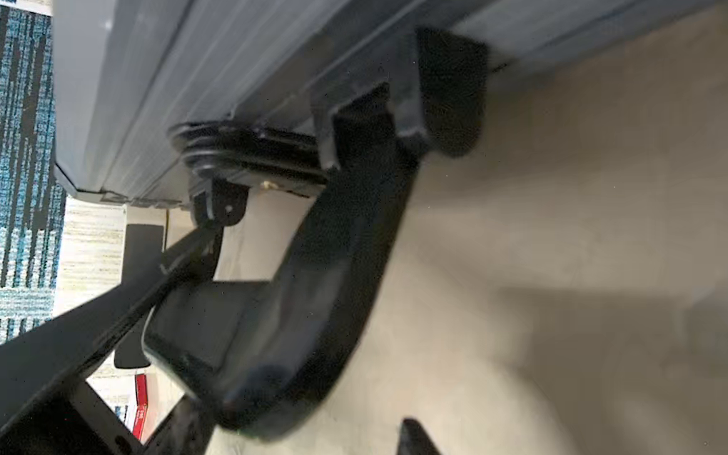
Q: What's the camera's distance to the spot at (656, 216)? (Unit: millimeters) Roughly is fine.
A: Its depth is about 94 millimeters.
Q: distance camera the spot at (676, 266)
(Unit: millimeters) Roughly is fine.
A: Estimated at 92 millimeters.
Q: The spot at (86, 293) and the spot at (667, 160): which of them is farther from the lens?
A: the spot at (86, 293)
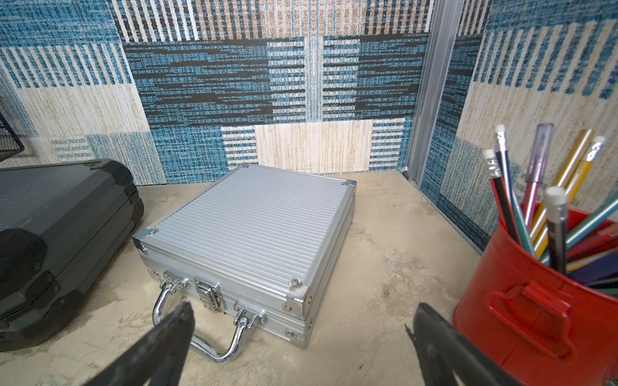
Q: What's the camera's distance to the spot at (120, 358)? (Unit: millimeters) Roughly is fine.
A: Its depth is about 65 millimeters.
Q: distance camera the spot at (453, 335)
(Unit: millimeters) Roughly is fine.
A: Estimated at 78 millimeters.
Q: The spot at (277, 160) and the spot at (502, 87): which of them is farther from the lens?
A: the spot at (277, 160)
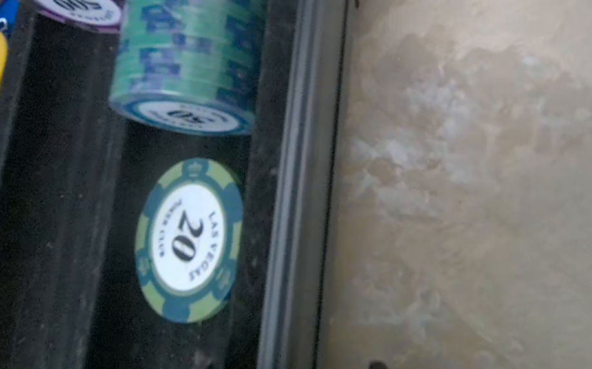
Q: What's the camera's distance to the spot at (357, 203)? (Unit: millimeters) Roughly is fine.
A: Its depth is about 128 millimeters.
Q: distance camera the spot at (457, 120)
(Unit: millimeters) Roughly is fine.
A: Estimated at 123 millimeters.
Q: The spot at (88, 225) and the spot at (229, 282): which of them is farther from the lens?
A: the spot at (88, 225)
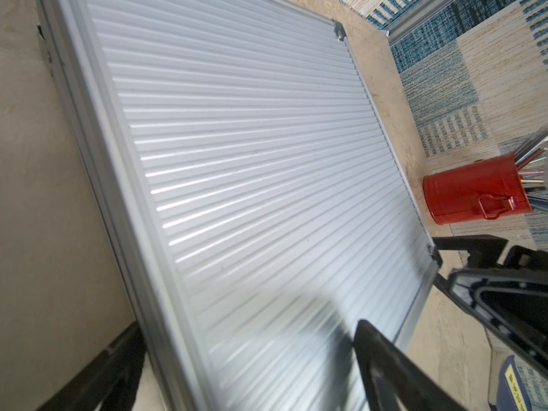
Q: What's the camera's distance to the spot at (98, 19)? (Unit: millimeters) Roughly is fine.
A: Its depth is about 67 millimeters.
Q: distance camera the spot at (262, 261)
(Unit: millimeters) Roughly is fine.
A: Estimated at 83 millimeters.
Q: The spot at (468, 211) and the spot at (146, 353): which of them is farther from the lens?
A: the spot at (468, 211)
